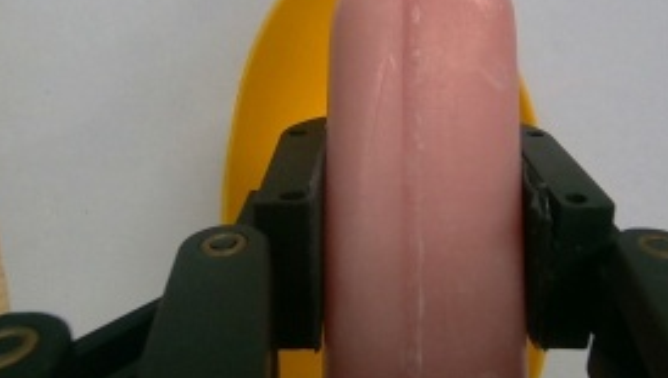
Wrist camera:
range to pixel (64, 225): 0.17 m
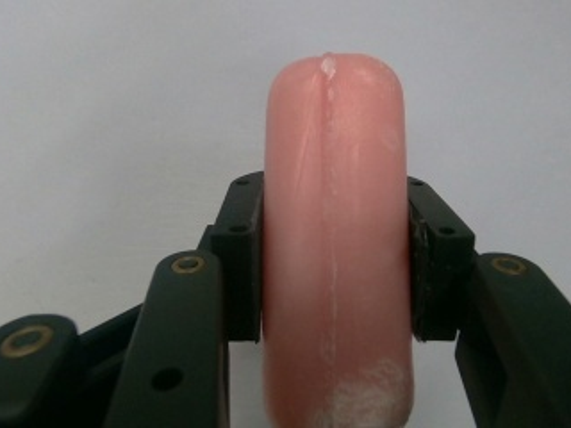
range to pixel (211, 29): 0.17 m
